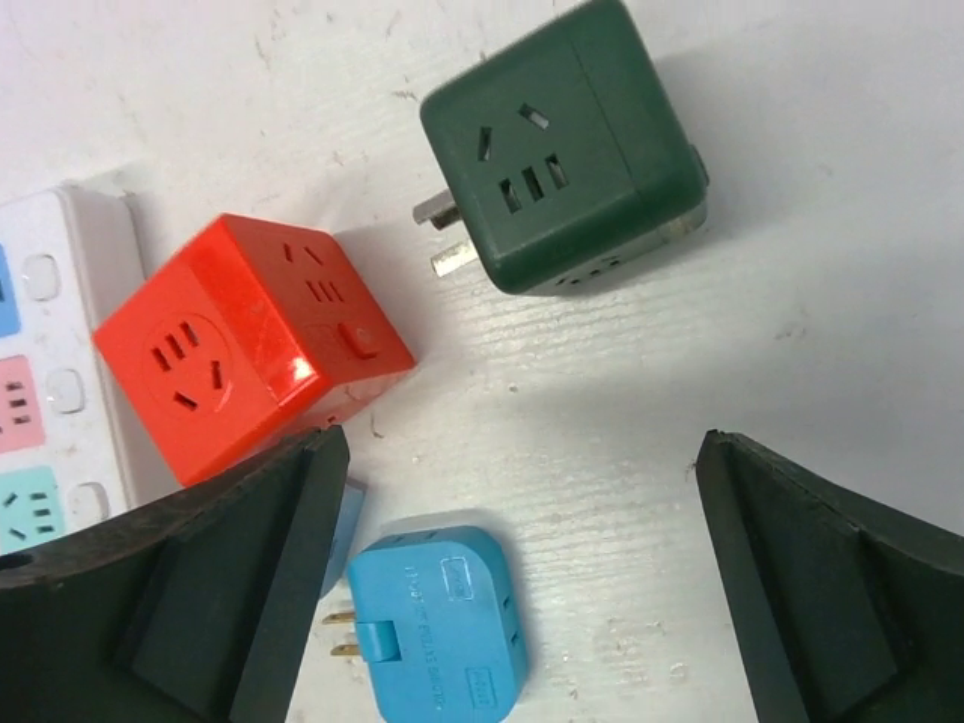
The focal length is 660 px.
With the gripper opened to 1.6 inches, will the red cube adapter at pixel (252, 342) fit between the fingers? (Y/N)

N

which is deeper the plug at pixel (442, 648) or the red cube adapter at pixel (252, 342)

The plug.

